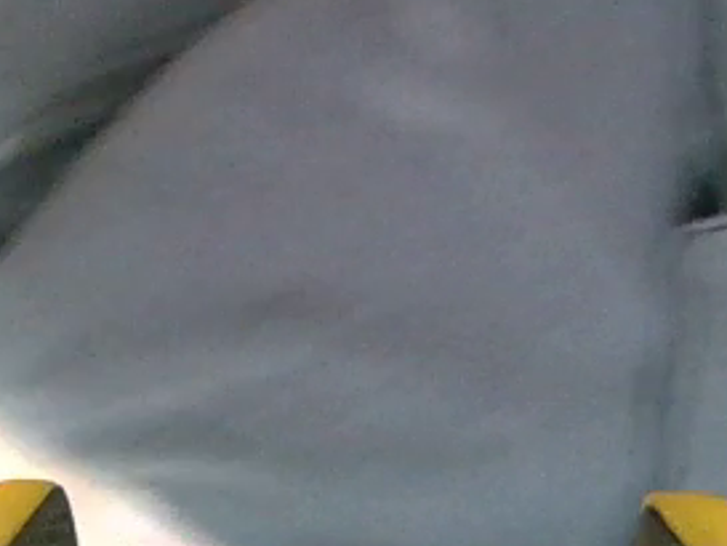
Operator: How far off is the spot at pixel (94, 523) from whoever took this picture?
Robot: 7.2 inches.
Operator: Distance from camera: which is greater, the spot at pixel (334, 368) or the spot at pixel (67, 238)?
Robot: The spot at pixel (334, 368).
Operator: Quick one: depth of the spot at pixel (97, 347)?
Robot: 6.8 inches.
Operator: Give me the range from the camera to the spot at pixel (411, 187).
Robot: 7.4 inches.
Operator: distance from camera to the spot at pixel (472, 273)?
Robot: 7.8 inches.
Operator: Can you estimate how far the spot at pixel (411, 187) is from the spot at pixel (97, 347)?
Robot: 2.4 inches.
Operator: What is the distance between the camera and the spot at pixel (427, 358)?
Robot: 7.8 inches.
